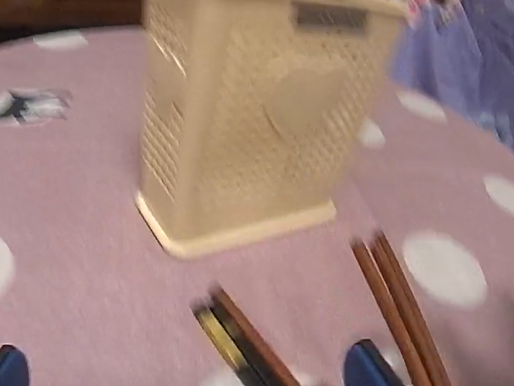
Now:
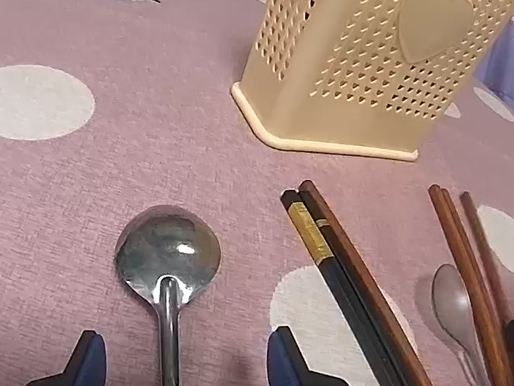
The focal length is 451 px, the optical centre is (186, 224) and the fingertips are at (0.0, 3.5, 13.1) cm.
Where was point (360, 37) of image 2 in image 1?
[228, 133]
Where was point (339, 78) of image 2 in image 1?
[222, 174]
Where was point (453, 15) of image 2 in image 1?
[323, 77]
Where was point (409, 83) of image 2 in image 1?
[297, 151]
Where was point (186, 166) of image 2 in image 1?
[101, 303]
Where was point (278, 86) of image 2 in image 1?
[170, 200]
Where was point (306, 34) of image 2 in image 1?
[181, 146]
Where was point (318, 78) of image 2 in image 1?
[202, 183]
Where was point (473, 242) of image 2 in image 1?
[399, 288]
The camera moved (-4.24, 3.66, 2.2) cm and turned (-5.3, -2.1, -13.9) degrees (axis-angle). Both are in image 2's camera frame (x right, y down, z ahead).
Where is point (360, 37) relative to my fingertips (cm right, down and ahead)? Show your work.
In image 1: (228, 133)
Lens distortion: too large to triangulate
Estimated depth ≈ 19.6 cm
Right of the camera ≈ 8.5 cm
Down from the camera ≈ -9.2 cm
From the fingertips = (right, down, depth) - fingertips = (8.5, -9.2, 19.6) - (0.0, 3.5, 13.1) = (8.5, -12.7, 6.5) cm
Is that point where the fingertips would close? no
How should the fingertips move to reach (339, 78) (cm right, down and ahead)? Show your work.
In image 1: (222, 174)
Lens distortion: too large to triangulate
Estimated depth ≈ 21.7 cm
Right of the camera ≈ 7.9 cm
Down from the camera ≈ -7.6 cm
From the fingertips = (right, down, depth) - fingertips = (7.9, -7.6, 21.7) - (0.0, 3.5, 13.1) = (7.9, -11.1, 8.6) cm
Is that point where the fingertips would close? no
